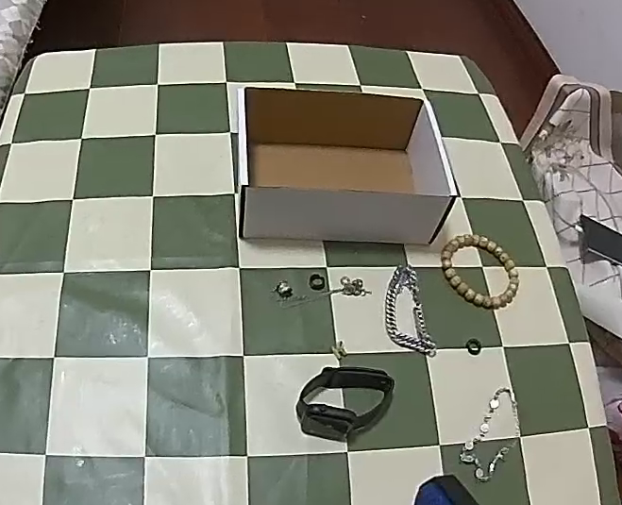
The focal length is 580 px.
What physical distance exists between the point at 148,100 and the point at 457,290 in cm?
37.2

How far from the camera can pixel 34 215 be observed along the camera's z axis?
495 mm

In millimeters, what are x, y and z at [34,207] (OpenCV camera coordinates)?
(-257, -47, 499)

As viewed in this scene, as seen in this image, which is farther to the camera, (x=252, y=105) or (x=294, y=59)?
(x=294, y=59)

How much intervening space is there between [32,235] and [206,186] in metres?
0.169

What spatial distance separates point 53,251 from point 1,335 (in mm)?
91

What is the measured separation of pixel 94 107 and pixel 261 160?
19.5 centimetres

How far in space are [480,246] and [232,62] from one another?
13.56 inches

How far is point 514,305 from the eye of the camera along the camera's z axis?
0.521 metres

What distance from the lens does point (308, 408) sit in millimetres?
415

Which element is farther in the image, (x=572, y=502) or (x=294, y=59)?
(x=294, y=59)

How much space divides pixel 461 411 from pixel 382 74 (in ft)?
1.326

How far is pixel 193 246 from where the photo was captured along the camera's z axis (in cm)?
50.1

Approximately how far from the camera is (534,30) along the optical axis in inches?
59.00

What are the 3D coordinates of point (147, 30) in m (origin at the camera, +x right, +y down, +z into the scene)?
(-0.392, -0.580, 1.372)

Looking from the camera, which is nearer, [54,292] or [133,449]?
[133,449]

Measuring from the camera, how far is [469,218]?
1.863ft

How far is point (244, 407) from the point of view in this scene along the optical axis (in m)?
0.429

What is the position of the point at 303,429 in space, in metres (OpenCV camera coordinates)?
(-0.003, 0.133, 0.425)

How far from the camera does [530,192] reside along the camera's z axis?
0.606 meters

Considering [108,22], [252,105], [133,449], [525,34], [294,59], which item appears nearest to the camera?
[133,449]

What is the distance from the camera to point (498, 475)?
43.0cm

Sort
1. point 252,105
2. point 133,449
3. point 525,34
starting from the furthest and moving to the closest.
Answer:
point 525,34 > point 252,105 > point 133,449
